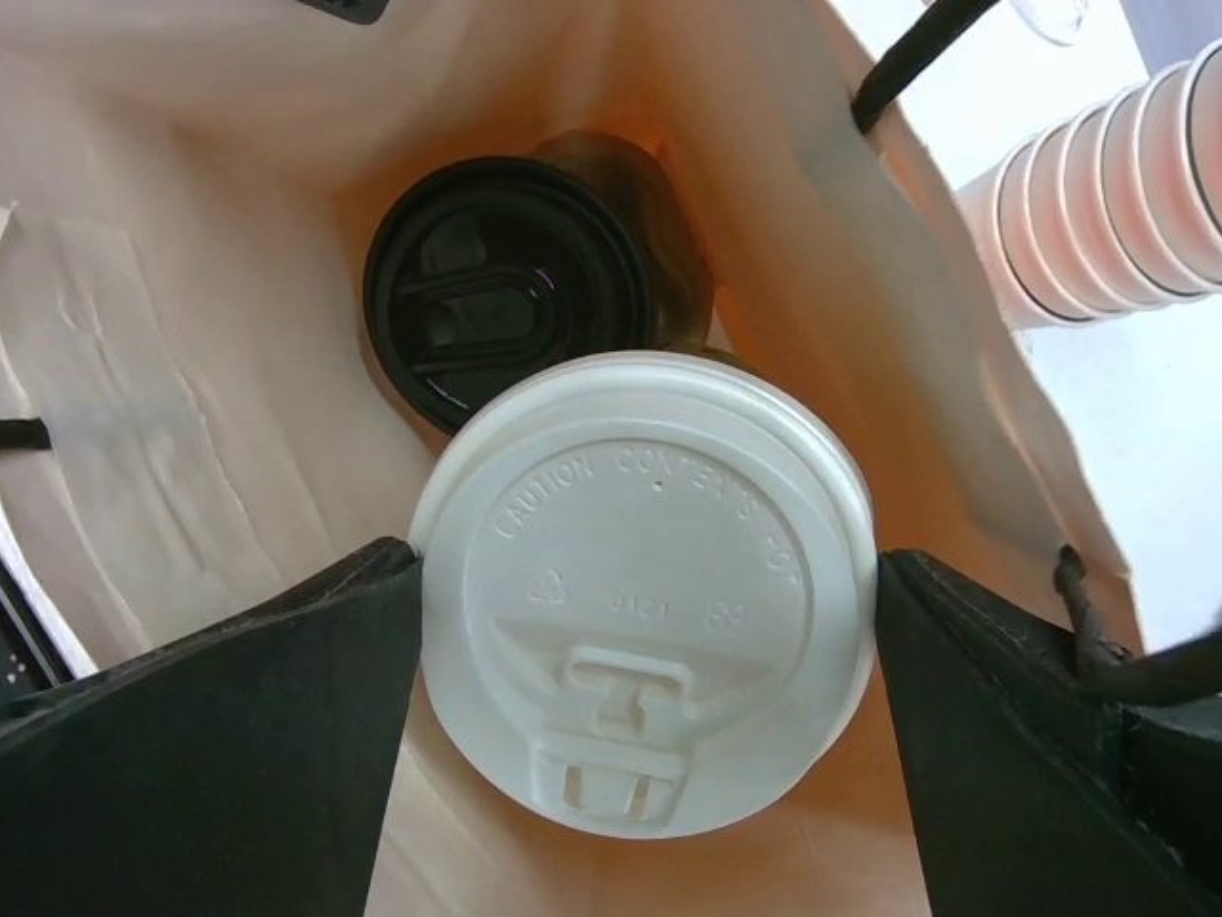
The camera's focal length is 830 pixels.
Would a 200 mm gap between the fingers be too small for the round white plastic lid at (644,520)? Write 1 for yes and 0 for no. 0
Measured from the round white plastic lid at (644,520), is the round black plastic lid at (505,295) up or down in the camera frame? up
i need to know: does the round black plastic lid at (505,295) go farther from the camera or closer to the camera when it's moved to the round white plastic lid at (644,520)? closer
